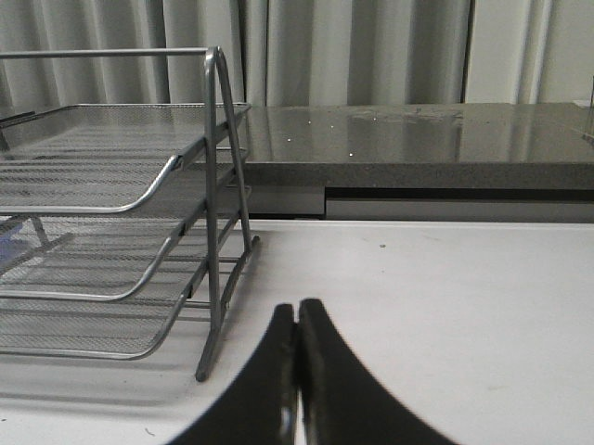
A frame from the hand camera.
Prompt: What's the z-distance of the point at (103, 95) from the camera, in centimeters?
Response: 140.4 centimeters.

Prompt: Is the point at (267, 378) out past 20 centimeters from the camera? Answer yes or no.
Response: No.

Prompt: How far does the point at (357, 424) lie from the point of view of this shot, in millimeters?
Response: 64 millimeters.

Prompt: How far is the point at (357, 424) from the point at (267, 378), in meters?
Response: 0.019 meters.

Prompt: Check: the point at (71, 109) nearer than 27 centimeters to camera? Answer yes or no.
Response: No.

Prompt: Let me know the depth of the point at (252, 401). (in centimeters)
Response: 7.1 centimeters.

